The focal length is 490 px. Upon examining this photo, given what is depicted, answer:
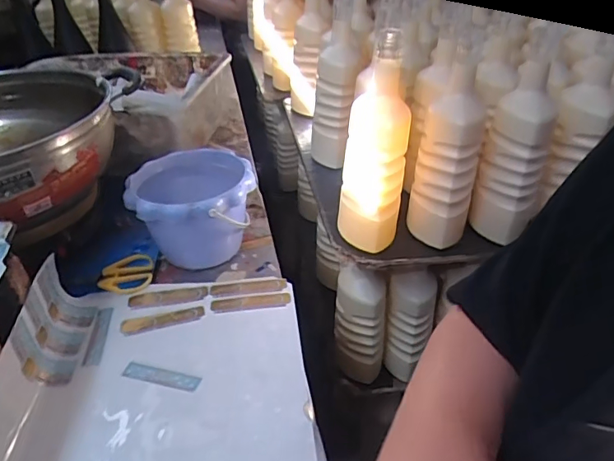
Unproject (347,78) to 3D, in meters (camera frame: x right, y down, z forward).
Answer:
(0.059, -0.221, 0.719)

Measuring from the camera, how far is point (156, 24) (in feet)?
3.667

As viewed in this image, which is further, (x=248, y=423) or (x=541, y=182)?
(x=541, y=182)

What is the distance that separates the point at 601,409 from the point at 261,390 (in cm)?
31.7

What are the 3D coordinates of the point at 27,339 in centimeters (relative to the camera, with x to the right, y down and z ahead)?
(-27.5, 10.7, 48.6)

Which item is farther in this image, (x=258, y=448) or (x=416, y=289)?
(x=416, y=289)

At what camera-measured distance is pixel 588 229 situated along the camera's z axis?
26.2 centimetres

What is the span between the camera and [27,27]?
1.169 meters

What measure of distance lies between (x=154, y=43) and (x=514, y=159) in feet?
3.111

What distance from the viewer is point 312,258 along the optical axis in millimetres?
1296

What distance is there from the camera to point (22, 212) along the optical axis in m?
0.532

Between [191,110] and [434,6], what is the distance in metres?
0.521

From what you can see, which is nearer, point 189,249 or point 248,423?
point 248,423

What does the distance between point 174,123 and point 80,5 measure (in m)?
0.764

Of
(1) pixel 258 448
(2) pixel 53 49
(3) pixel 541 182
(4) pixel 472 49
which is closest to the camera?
(1) pixel 258 448

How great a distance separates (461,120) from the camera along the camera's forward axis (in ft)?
1.817

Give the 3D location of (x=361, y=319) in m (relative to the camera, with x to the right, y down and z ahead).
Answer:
(0.079, 0.128, 0.710)

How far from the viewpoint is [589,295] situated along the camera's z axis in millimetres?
251

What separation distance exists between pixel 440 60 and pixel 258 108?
2.717 feet

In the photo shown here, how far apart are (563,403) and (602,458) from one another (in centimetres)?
3.6

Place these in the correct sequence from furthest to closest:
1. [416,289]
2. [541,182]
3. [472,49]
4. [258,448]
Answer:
[416,289] > [541,182] > [472,49] > [258,448]

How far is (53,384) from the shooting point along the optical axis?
0.496 metres

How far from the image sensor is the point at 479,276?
37.3 cm
